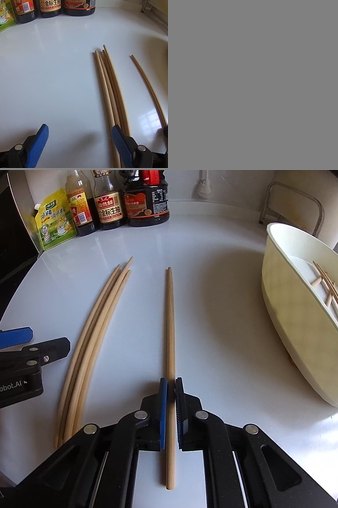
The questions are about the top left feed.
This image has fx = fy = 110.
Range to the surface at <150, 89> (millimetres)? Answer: The depth is 166 millimetres.
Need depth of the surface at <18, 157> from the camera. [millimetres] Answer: It's roughly 54 millimetres from the lens.
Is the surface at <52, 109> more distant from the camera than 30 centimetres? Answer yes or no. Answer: no
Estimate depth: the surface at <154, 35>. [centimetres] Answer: 27.9 centimetres or so.
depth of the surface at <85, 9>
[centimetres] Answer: The depth is 26.5 centimetres.
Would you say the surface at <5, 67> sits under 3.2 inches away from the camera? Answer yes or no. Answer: no
